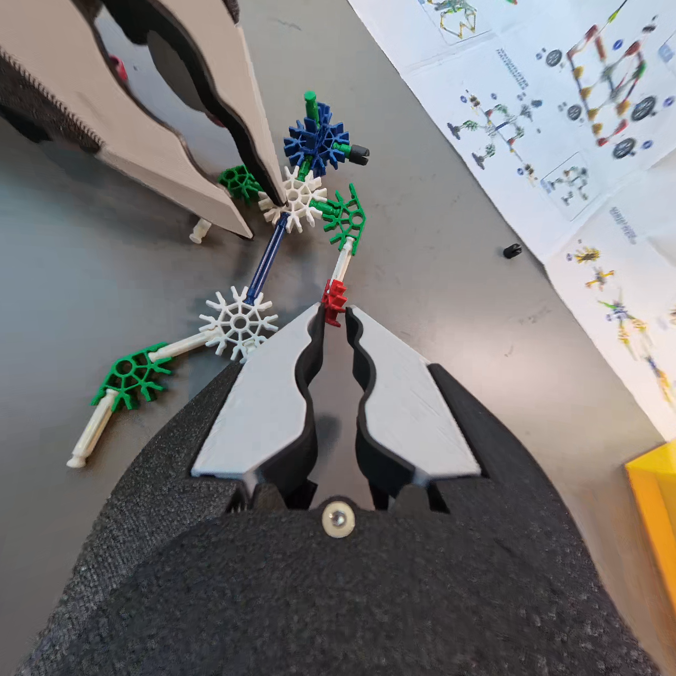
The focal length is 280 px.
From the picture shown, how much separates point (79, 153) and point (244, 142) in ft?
0.301

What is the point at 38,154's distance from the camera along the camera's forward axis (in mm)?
138

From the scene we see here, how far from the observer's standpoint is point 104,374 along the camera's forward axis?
131 mm

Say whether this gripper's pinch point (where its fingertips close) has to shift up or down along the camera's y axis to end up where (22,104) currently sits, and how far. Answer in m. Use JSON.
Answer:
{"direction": "up", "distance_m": 0.052}

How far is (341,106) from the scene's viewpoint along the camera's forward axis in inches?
7.86

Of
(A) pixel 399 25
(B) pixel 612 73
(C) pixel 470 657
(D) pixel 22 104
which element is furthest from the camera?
(B) pixel 612 73

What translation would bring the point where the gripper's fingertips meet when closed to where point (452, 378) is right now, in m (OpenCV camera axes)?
(0.036, 0.027, -0.062)

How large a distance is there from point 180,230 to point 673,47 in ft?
1.335

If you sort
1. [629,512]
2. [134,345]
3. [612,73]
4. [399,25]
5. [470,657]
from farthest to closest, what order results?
[612,73] → [399,25] → [629,512] → [134,345] → [470,657]

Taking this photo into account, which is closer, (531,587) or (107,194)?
(531,587)

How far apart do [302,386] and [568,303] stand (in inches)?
9.75

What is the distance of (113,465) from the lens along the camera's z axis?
0.412ft

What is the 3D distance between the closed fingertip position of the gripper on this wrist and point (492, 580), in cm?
12.3

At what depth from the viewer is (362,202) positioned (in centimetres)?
19.0

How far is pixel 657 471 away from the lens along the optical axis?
0.592ft

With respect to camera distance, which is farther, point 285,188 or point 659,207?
point 659,207

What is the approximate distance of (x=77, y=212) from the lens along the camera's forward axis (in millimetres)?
139

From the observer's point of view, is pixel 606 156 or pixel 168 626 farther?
pixel 606 156

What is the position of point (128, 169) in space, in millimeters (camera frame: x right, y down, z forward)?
(-76, -61, 103)

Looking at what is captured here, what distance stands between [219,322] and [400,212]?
142mm

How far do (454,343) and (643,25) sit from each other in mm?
327

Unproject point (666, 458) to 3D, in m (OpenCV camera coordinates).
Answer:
(0.236, 0.087, 0.204)

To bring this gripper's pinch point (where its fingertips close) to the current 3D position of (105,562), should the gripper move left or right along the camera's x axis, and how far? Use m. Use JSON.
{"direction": "left", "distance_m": 0.041}

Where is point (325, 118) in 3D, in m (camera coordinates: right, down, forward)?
(-0.007, -0.120, 0.155)

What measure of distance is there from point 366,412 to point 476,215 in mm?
208

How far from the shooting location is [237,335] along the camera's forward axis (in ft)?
0.485

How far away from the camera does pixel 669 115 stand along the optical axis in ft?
0.805
